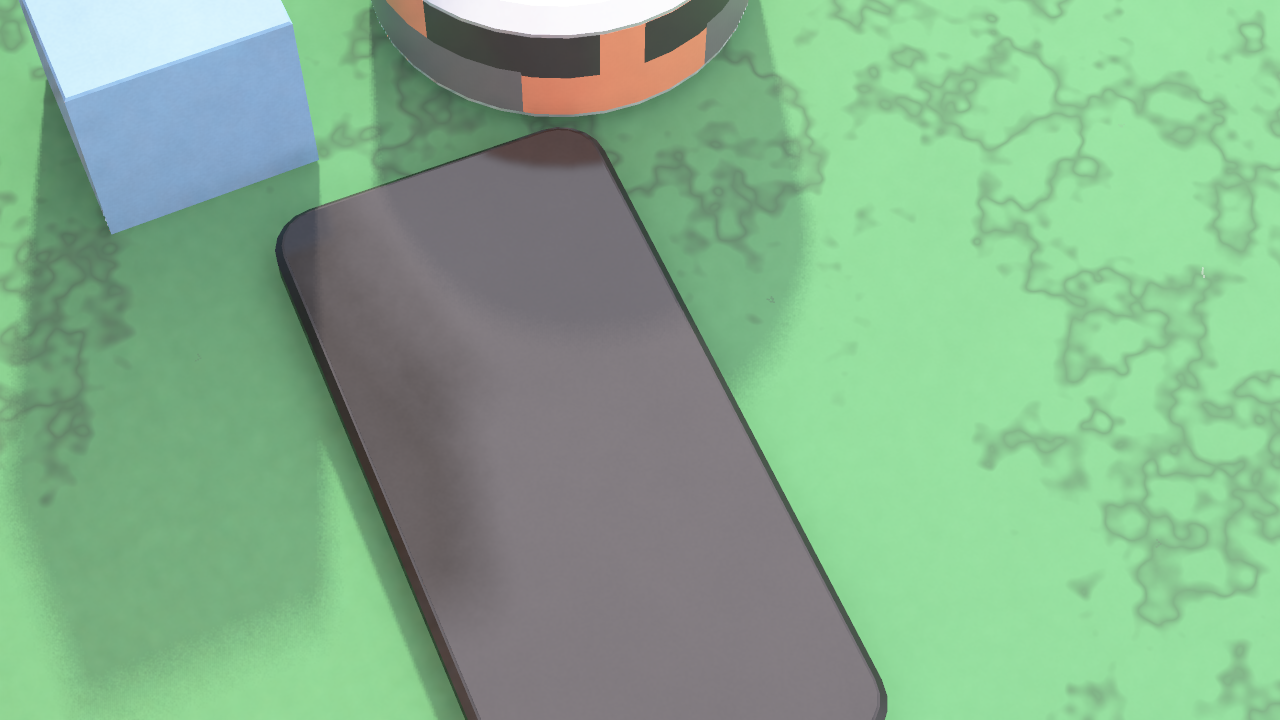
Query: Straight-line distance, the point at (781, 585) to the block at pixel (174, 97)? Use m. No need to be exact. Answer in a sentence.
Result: It's about 0.15m.
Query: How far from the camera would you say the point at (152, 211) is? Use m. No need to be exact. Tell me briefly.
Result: Roughly 0.44m.
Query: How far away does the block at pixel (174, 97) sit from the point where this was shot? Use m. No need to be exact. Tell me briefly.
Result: Somewhere near 0.41m.
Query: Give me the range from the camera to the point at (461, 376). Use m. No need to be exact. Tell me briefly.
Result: Roughly 0.42m.
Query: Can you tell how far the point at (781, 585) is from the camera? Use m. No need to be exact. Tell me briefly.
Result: Maybe 0.39m.
